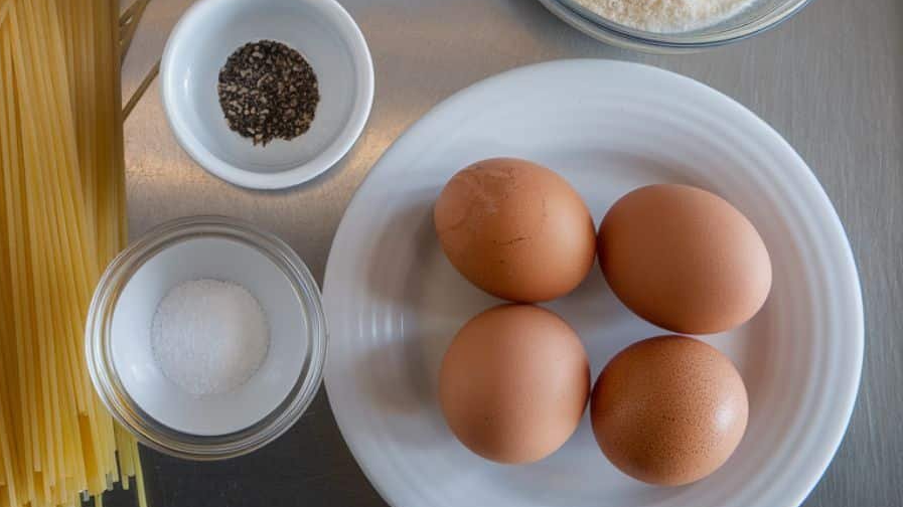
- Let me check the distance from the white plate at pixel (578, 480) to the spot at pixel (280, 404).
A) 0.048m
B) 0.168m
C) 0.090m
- C)
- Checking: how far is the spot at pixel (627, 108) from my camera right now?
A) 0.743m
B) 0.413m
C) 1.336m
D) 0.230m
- B)
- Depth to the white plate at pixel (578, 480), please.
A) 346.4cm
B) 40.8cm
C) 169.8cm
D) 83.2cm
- B)
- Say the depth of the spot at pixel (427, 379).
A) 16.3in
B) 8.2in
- A)
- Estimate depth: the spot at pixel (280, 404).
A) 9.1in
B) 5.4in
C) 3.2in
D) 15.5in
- D)
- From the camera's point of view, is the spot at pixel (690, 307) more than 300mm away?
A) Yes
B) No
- A)
